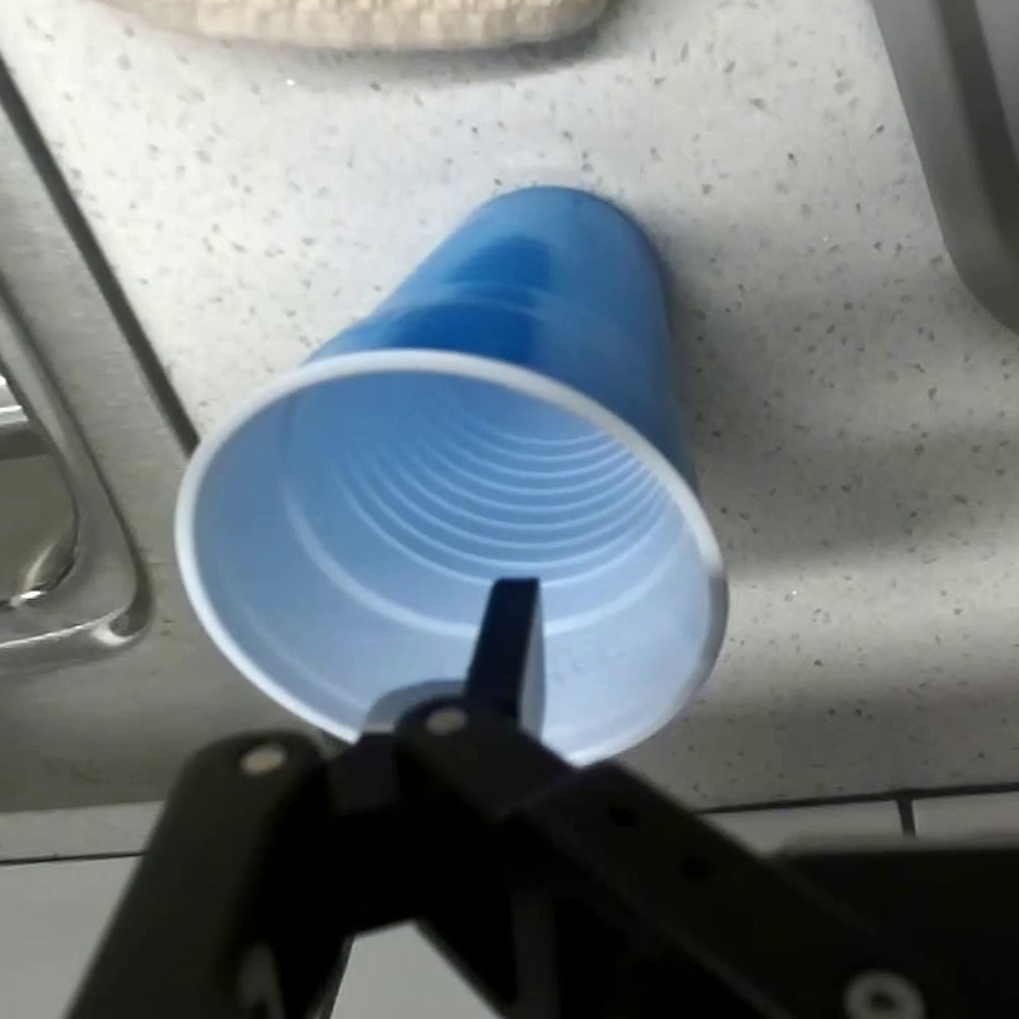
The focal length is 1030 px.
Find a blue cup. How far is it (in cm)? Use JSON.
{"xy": [456, 457], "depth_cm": 22.8}
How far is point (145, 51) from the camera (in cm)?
24.0
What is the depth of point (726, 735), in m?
0.362
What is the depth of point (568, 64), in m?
0.235
